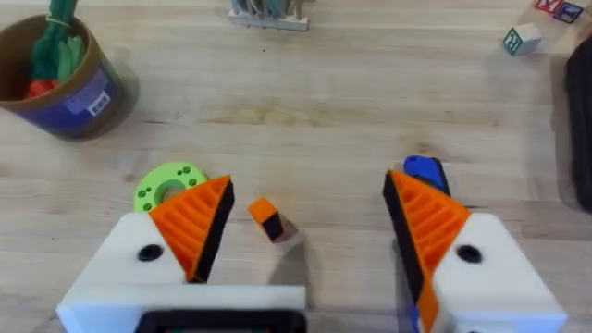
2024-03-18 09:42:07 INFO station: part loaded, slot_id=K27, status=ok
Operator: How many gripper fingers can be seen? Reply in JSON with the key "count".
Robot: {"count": 2}
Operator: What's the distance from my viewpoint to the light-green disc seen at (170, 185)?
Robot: 41 centimeters.
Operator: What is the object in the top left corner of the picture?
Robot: A round tub with things inside
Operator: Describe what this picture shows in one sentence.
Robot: A gripper with orange ridged fingers is held over a light wooden surface with a small orange and black block, a green ring-shaped disc, a round tub and a few other small items on it.
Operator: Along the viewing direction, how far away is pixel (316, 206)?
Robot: 41 centimeters.
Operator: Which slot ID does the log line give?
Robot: K27
